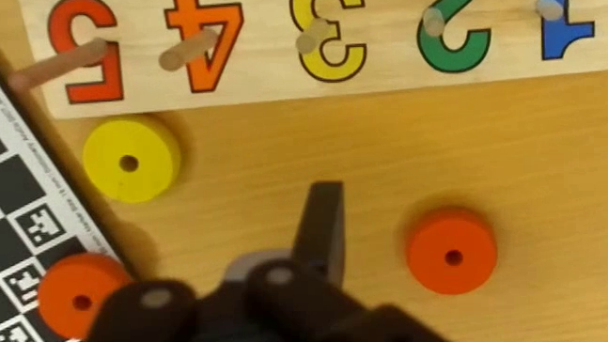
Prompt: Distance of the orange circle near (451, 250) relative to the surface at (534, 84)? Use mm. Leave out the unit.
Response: 75

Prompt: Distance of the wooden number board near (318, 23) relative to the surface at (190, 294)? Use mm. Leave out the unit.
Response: 153

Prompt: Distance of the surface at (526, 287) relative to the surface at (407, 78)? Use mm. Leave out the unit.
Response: 110

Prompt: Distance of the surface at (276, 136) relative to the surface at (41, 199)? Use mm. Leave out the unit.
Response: 98

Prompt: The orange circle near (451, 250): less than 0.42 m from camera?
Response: yes

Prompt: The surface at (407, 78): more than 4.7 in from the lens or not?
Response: yes

